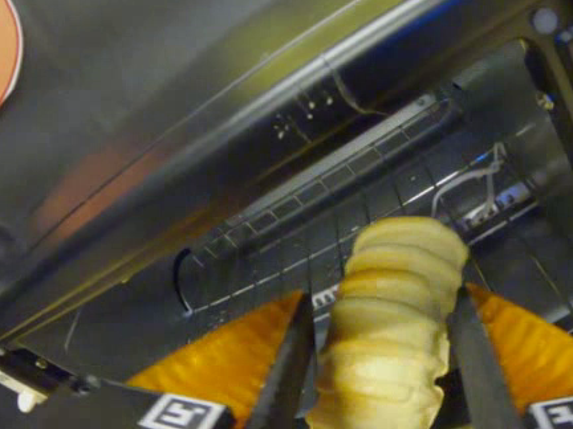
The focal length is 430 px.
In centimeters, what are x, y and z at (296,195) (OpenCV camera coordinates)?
(0.7, -1.6, 32.7)

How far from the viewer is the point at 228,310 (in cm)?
28.6

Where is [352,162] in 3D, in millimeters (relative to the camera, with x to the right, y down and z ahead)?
(47, -43, 311)

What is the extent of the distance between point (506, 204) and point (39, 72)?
1.864 ft

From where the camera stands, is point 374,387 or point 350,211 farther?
point 350,211

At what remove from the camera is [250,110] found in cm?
7.2

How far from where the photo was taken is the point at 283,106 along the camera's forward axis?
6.9cm

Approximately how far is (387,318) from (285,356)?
34 mm

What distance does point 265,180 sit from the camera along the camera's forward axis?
0.079m

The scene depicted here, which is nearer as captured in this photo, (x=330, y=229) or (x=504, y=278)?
(x=504, y=278)

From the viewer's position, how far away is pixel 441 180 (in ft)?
0.835

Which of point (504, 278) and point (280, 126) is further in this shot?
point (504, 278)

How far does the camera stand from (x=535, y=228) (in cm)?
18.7

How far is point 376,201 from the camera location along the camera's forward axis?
28.7 centimetres

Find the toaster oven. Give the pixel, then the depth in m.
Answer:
[456, 43], 0.060 m

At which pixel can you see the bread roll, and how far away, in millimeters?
(387, 334), 123 millimeters

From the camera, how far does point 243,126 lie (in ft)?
0.238

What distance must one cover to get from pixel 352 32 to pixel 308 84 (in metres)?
0.012

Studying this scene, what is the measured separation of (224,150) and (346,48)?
0.095ft
